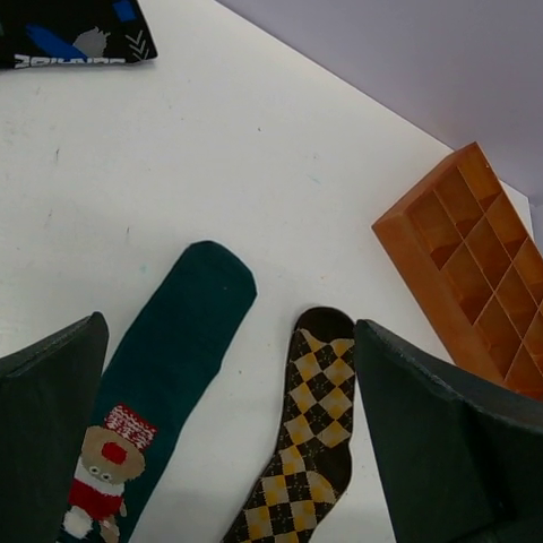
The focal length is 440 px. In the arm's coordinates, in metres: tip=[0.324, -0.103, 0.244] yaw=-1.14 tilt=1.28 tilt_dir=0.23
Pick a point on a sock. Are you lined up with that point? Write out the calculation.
Sock: at (304, 480)
Spot straight below the gripper: (69, 380)
Offset right in the picture ≈ 0.221 m
Offset up in the picture ≈ -0.079 m
Picture right, in the arm's axes = (cos(yaw), sin(yaw)) = (cos(-1.14), sin(-1.14)) = (0.418, -0.909)
Picture up, in the arm's axes = (-sin(yaw), cos(yaw)) = (0.909, 0.418)
Move = offset right * picture right + offset up * picture up = 0.221 * (0.418, -0.909) + (-0.079) * (0.909, 0.418) = (0.021, -0.234) m
New position = tip + move = (0.324, -0.103) + (0.021, -0.234) = (0.345, -0.337) m
Distance to move = sqrt(0.021^2 + (-0.234)^2) = 0.235 m
Lined up (within 0.02 m)? 0.235 >= 0.02, so no
